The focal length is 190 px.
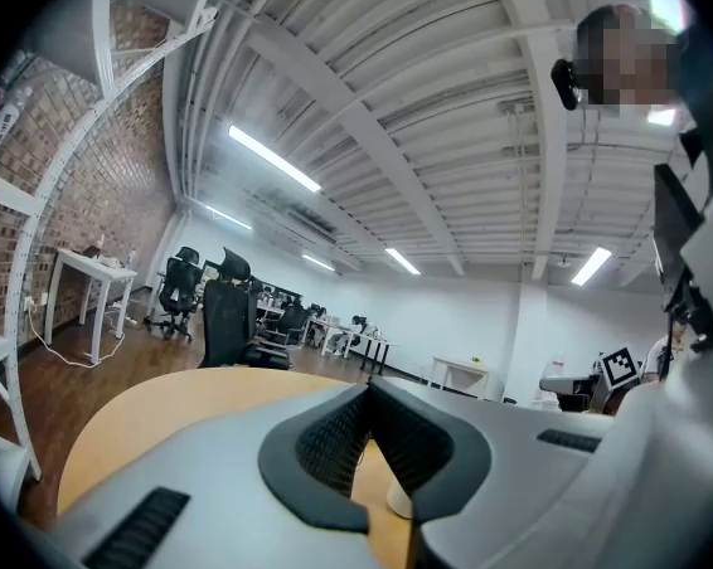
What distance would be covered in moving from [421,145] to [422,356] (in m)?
3.936

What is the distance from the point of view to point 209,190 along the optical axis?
336.3 cm

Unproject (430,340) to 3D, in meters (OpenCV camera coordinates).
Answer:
(1.645, 1.261, 3.970)

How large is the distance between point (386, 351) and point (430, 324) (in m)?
1.216

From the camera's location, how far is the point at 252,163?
2303mm

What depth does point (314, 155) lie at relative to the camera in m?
2.257

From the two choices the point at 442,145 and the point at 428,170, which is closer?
the point at 442,145

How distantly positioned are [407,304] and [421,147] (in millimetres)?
3565

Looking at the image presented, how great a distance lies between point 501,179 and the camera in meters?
1.675

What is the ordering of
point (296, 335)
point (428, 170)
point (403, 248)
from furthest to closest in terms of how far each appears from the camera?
point (403, 248), point (296, 335), point (428, 170)

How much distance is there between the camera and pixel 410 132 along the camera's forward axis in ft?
5.250

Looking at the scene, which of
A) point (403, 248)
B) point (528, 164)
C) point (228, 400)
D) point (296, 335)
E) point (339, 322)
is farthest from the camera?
point (339, 322)

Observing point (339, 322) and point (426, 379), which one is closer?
point (426, 379)

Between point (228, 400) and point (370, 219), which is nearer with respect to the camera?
point (228, 400)

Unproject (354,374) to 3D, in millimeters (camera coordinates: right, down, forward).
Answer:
(-50, 1710, 3394)

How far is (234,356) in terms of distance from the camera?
1.092m

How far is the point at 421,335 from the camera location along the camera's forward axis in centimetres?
414.5

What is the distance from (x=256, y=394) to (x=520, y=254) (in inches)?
162.80

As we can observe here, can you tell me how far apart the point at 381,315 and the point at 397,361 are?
1303 mm

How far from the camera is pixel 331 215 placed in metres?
3.287

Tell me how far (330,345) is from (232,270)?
397.0cm

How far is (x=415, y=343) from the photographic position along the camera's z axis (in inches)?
164.49

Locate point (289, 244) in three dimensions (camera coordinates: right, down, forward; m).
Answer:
(-1.782, -1.050, 4.865)
